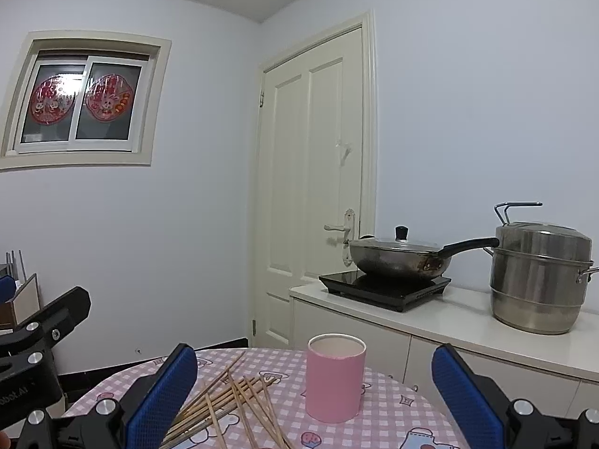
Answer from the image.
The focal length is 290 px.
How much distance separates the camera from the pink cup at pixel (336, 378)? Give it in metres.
0.35 m
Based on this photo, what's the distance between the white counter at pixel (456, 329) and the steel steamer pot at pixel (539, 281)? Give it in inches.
8 in
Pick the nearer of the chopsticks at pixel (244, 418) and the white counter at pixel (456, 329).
The chopsticks
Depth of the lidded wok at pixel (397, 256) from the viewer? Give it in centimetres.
72 cm
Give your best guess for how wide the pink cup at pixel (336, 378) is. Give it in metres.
0.08 m
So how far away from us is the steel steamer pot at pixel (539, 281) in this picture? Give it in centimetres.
48 cm
